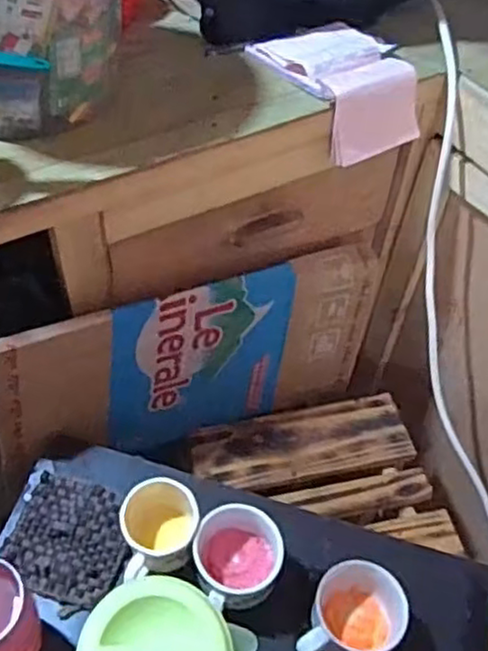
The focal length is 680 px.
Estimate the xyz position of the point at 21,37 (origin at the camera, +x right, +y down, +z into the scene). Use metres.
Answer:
(-0.209, -0.270, 0.604)

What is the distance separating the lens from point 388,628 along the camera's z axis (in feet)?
2.237

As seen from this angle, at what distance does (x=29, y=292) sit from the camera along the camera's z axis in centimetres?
73.5

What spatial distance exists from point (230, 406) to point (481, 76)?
1.710ft

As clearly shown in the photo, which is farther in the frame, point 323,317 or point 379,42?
point 323,317

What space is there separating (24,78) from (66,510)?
45.9cm

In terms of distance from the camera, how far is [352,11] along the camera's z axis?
0.802 meters

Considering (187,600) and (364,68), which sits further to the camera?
(364,68)

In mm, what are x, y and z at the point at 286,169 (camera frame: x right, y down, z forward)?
(49, -184, 794)

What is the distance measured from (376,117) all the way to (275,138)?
0.122 m

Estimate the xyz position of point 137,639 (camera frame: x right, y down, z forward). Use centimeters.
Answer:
(-7.8, 22.6, 49.4)

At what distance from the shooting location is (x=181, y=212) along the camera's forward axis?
2.457 feet

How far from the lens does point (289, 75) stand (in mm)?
773

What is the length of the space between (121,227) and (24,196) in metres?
0.119

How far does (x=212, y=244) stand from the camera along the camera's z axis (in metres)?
0.808

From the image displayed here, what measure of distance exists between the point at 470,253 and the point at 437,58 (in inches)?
9.91

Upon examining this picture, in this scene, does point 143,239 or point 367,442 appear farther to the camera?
point 367,442

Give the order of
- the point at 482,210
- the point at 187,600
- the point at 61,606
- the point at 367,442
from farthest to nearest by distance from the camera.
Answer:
the point at 367,442
the point at 482,210
the point at 61,606
the point at 187,600

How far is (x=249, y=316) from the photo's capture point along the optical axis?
865 millimetres

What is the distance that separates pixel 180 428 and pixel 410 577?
1.100ft

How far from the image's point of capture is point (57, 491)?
753mm

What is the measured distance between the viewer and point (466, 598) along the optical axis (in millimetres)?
726

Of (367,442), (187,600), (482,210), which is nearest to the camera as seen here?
(187,600)
